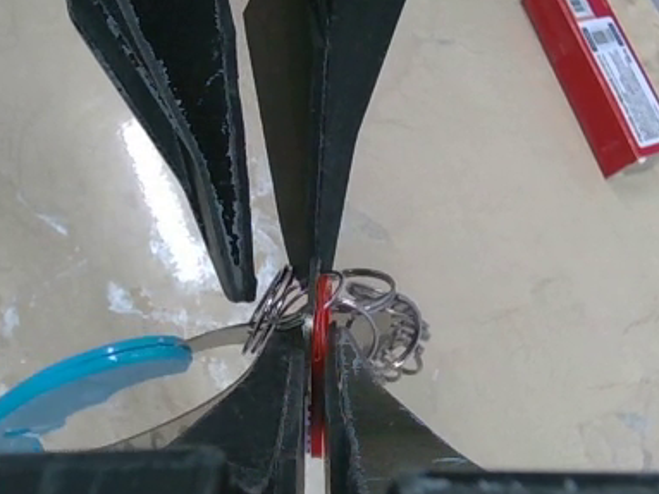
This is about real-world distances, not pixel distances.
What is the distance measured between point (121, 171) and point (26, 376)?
15.4 cm

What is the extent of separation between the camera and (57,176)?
1.543ft

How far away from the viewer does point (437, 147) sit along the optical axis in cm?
54.8

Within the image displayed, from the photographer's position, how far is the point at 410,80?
1.847ft

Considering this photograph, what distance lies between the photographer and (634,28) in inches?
25.14

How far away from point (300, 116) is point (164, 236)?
36.0 cm

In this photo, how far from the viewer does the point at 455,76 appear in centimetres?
57.4

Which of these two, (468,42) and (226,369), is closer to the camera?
(226,369)

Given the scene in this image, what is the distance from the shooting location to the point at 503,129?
568mm

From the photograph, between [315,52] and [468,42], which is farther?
[468,42]

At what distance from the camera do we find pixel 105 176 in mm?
478

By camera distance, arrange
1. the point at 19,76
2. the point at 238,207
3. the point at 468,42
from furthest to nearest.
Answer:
1. the point at 468,42
2. the point at 19,76
3. the point at 238,207

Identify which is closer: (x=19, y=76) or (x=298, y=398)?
(x=298, y=398)

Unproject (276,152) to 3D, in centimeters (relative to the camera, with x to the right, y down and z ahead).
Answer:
(-1.2, -2.1, 15.2)

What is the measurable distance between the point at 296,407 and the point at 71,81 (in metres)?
0.463

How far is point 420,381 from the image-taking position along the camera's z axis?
481 mm

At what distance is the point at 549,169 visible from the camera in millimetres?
565

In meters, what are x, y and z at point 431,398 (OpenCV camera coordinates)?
(0.072, 0.107, 0.479)

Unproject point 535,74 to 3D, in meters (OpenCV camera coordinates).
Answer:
(0.180, -0.150, 0.594)

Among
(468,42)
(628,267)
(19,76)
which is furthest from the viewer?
(468,42)

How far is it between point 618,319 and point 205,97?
49.4cm

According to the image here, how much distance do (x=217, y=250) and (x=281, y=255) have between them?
1.144 feet

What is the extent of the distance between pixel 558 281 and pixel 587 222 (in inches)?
2.42
